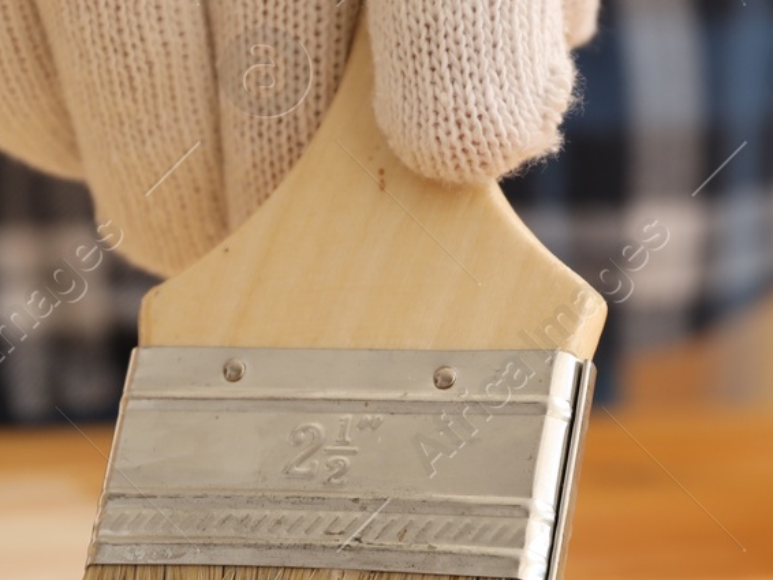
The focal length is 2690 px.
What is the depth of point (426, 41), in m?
0.381
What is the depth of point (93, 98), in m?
0.413
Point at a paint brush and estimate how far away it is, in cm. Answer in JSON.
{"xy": [331, 509], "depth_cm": 37.4}
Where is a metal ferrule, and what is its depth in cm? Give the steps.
Location: (346, 461)
Edges: (109, 461), (578, 457)
Span in pixels = √((578 - 109)² + (461 - 457)²) = 469 px
Actual span ≈ 6.5 cm
Distance = focal length × actual span / span in pixels = 2690 × 6.5 / 469 = 37.3 cm
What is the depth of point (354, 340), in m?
0.381
